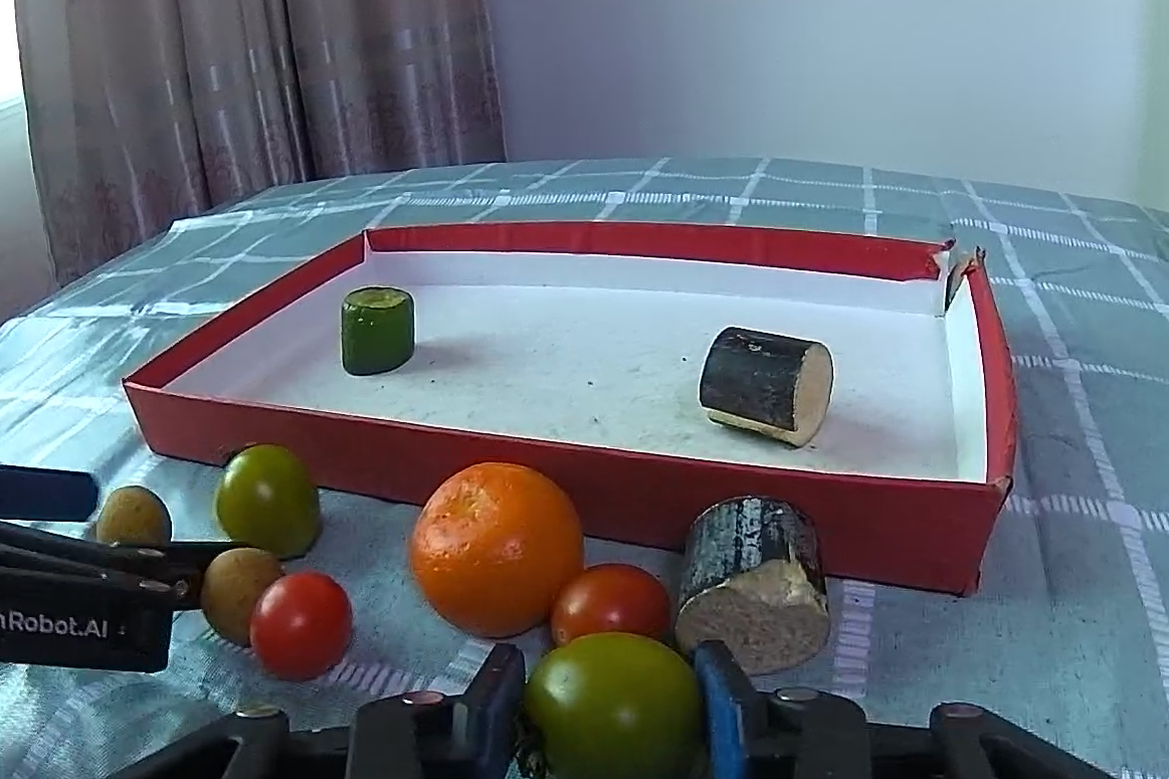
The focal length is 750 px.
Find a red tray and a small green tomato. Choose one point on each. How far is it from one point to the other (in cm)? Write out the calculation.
Red tray: pixel (577, 467), depth ≈ 19.3 cm
Small green tomato: pixel (617, 709), depth ≈ 11.5 cm
Offset across the image ≈ 4.1 cm
Depth offset = 19.3 - 11.5 = 7.8 cm
Distance = sqrt(offset across the image^2 + depth offset^2) = sqrt(4.1^2 + 7.8^2) = 8.8 cm
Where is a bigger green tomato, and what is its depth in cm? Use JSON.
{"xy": [267, 501], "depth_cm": 20.2}
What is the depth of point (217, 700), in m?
0.168
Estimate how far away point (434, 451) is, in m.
0.211
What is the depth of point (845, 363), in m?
0.283
